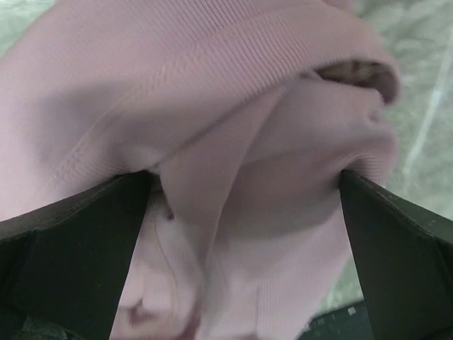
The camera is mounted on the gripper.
depth from camera for the fabric seen at (174, 55)
(Unit: m) A rough figure will do. Leave out the unit.
0.11
Whether the fabric seen at (174, 55) is to the gripper's right.
No.
